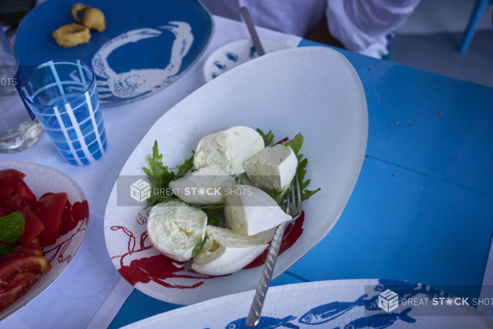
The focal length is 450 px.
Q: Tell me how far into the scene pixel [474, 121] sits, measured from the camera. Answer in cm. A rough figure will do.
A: 52
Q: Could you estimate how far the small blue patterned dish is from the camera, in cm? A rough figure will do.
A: 60
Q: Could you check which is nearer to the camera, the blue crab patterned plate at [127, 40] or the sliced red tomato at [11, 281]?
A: sliced red tomato
